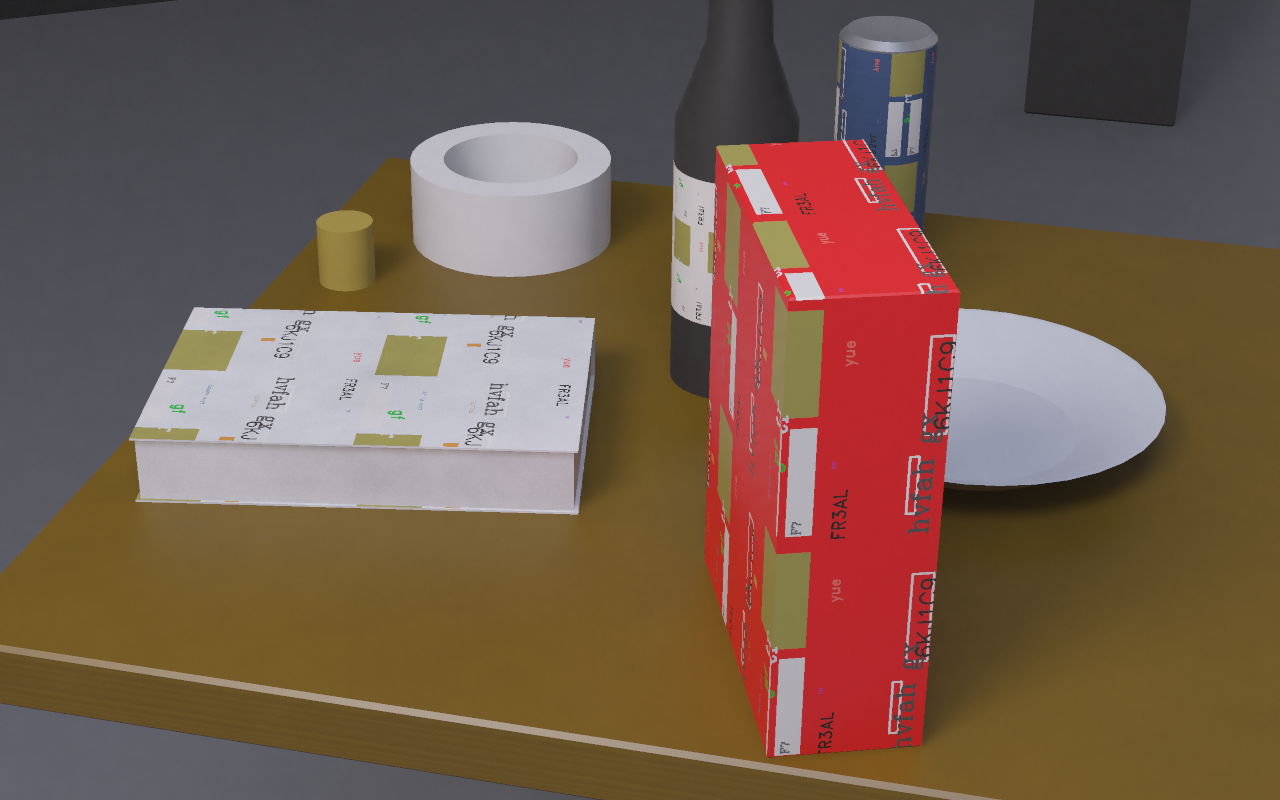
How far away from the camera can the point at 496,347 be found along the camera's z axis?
108.9cm

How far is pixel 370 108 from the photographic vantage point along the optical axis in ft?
11.324

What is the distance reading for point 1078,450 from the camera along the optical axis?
106.1 centimetres

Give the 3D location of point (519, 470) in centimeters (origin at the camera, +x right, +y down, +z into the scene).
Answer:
(-5.4, 3.2, 100.6)

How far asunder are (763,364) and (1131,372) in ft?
1.123

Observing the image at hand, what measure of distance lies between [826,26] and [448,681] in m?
3.052

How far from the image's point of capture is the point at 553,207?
1228 millimetres

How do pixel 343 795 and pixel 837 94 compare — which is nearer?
pixel 837 94

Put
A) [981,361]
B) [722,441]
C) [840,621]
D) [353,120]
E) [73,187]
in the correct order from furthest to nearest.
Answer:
[353,120] > [73,187] > [981,361] > [722,441] > [840,621]

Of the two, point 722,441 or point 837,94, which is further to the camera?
point 837,94

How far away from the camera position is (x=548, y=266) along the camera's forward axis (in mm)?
1243

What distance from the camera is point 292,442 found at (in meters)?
1.002

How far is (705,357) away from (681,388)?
0.088 ft

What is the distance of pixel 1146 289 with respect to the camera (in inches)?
48.64

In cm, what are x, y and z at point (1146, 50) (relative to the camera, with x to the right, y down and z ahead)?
(76.2, -52.6, 337.3)

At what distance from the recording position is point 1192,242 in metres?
1.293

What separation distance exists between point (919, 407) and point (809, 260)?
2.55 inches
